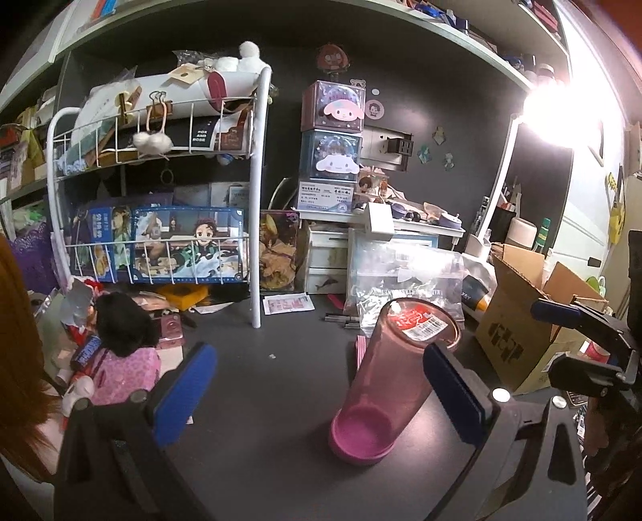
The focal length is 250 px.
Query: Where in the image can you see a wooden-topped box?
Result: I can't see the wooden-topped box here.
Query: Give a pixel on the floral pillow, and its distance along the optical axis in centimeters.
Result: I can't find the floral pillow in this picture.
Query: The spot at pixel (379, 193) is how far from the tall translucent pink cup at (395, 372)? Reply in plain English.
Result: Measured in 3D, the distance from the tall translucent pink cup at (395, 372) to the spot at pixel (379, 193) is 35.9 centimetres.
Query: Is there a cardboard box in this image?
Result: Yes
